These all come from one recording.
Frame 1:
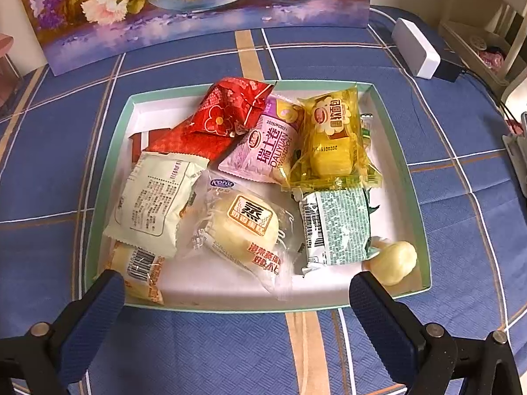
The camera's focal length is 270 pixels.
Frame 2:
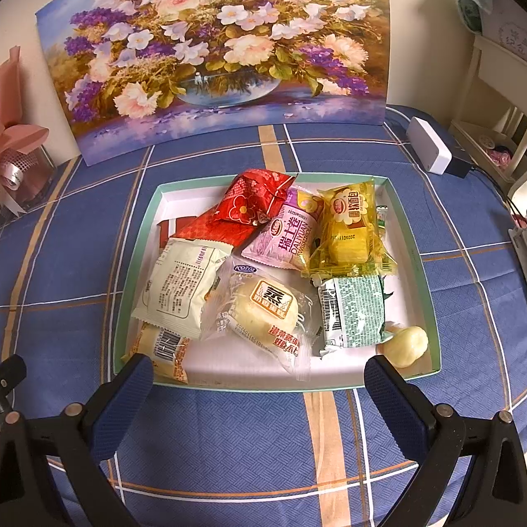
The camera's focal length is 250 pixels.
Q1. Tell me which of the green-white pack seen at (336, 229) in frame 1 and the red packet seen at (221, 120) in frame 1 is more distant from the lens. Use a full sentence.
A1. Ranking the green-white pack seen at (336, 229) in frame 1 and the red packet seen at (221, 120) in frame 1 by depth, the farther comes out as the red packet.

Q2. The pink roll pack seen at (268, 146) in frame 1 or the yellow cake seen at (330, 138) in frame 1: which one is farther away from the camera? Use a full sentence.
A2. Measured from the camera, the farther of the pink roll pack seen at (268, 146) in frame 1 and the yellow cake seen at (330, 138) in frame 1 is the pink roll pack.

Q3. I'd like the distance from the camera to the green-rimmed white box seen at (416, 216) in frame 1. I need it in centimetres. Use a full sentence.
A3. The estimated depth of the green-rimmed white box seen at (416, 216) in frame 1 from the camera is 20.1 cm.

